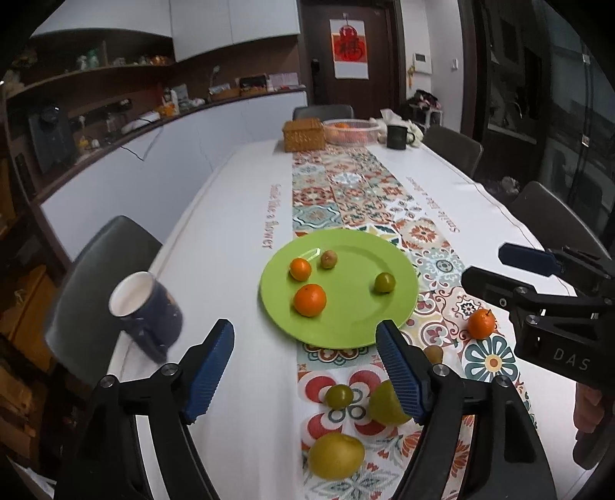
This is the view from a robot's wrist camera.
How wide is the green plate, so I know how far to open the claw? approximately 8.5in
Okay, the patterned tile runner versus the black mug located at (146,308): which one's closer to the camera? the black mug
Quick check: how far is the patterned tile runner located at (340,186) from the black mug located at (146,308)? approximately 20.1in
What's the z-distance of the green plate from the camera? approximately 11.1in
